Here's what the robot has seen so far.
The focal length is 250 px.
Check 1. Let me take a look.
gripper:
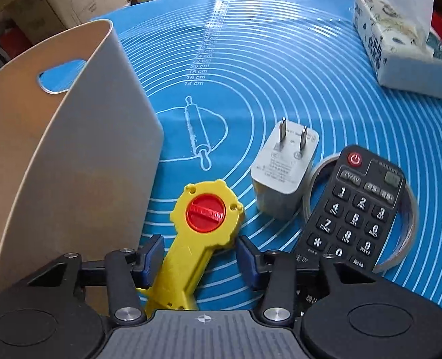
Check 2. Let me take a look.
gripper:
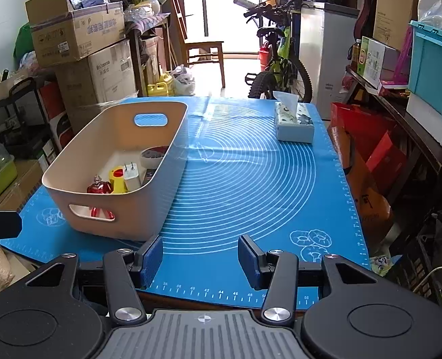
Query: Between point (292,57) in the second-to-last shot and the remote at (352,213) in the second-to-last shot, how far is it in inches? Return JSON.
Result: {"value_in": 7.4}
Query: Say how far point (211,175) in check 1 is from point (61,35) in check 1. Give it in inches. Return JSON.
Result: {"value_in": 6.7}
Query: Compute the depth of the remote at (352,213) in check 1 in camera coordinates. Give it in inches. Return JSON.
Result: {"value_in": 5.1}
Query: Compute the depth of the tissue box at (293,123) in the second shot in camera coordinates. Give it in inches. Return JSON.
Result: {"value_in": 22.3}
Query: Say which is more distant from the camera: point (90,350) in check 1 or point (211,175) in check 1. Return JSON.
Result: {"value": "point (211,175) in check 1"}
